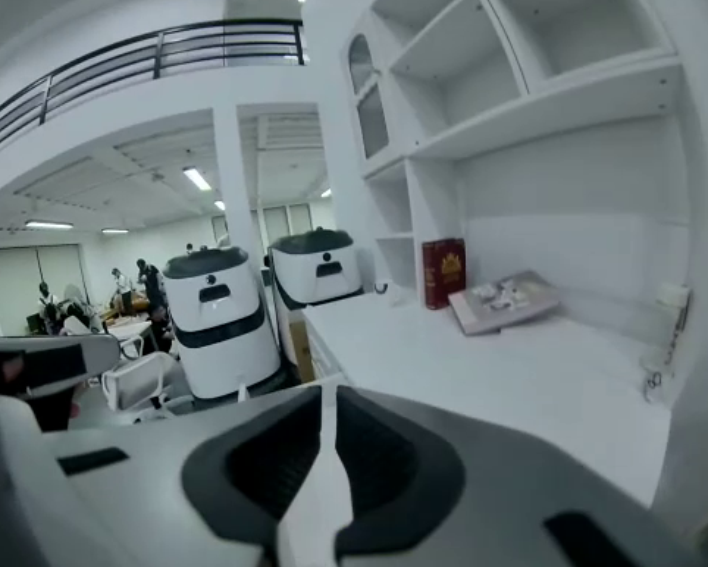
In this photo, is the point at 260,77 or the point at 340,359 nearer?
the point at 340,359

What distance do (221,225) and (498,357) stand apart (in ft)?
17.490

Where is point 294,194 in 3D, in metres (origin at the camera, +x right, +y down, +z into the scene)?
(-1.076, -1.646, 3.803)

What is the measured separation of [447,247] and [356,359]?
1.512 feet

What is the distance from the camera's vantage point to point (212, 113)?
1.484 m

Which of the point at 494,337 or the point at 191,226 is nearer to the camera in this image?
the point at 494,337

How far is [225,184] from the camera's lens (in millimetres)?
1643

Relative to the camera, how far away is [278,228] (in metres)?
4.020

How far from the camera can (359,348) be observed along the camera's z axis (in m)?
0.551

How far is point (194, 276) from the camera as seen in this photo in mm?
976

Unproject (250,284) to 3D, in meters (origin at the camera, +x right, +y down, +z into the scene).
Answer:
(-0.607, 0.007, 1.215)

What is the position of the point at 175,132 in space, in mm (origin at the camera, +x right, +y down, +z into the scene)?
(-2120, -1844, 1849)

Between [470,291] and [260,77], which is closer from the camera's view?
[470,291]

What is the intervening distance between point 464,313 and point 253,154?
3652 millimetres

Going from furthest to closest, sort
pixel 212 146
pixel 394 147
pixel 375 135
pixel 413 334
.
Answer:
pixel 212 146
pixel 375 135
pixel 394 147
pixel 413 334

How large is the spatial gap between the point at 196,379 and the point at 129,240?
5014 millimetres

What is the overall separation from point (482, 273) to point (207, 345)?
1.346 metres

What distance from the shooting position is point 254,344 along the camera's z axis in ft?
3.995

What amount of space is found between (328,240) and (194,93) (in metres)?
1.924

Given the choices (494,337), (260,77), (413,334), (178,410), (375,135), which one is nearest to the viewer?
(494,337)

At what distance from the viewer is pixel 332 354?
0.554 meters

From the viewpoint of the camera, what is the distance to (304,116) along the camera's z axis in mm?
2360

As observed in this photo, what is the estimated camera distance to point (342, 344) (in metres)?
0.579
